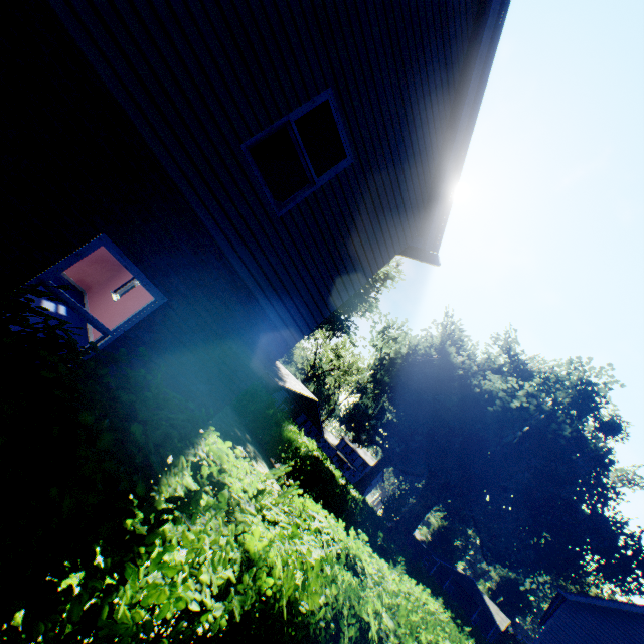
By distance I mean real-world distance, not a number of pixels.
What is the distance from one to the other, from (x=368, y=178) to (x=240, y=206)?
232 cm

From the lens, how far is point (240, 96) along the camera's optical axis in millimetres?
3861

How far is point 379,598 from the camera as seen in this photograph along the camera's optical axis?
358 cm

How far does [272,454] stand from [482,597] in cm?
5407

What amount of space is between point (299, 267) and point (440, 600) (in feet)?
36.6

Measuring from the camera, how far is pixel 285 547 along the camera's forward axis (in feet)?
7.68

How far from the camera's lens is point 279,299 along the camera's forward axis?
526 cm

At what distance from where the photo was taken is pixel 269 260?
489 cm

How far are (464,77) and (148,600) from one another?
25.0 feet

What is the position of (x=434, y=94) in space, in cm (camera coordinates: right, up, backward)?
(193, 392, -554)

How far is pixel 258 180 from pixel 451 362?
26.5 m

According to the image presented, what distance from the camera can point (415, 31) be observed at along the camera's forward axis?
4.88 m

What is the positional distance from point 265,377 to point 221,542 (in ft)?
115

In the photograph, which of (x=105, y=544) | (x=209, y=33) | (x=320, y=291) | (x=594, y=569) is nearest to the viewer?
(x=105, y=544)

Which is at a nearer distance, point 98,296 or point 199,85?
point 199,85

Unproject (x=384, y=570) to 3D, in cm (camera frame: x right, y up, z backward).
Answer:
(106, -418, -542)

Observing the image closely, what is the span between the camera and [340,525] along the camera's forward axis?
4480 millimetres

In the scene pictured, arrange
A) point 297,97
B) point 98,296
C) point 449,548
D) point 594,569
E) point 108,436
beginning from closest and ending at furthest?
point 108,436 < point 297,97 < point 98,296 < point 594,569 < point 449,548

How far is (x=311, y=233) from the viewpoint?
5152 mm

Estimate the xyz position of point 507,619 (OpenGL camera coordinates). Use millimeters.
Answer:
(30864, -49433, -53531)

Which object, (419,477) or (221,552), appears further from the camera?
(419,477)

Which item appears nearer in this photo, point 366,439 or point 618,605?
point 618,605

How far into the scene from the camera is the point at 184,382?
4840 millimetres
